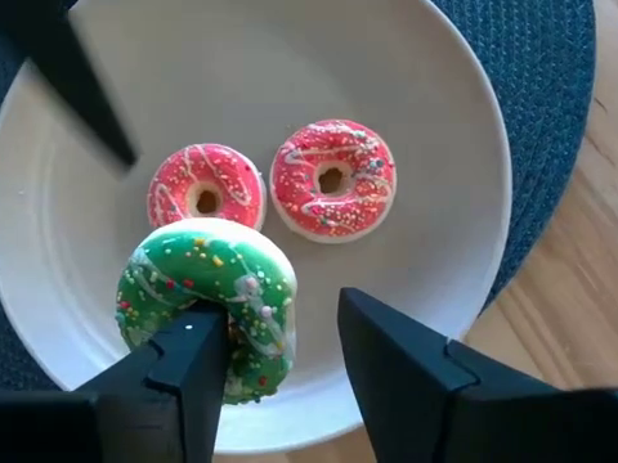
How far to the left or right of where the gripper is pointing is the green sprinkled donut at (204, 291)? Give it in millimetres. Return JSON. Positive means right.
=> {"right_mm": -21}
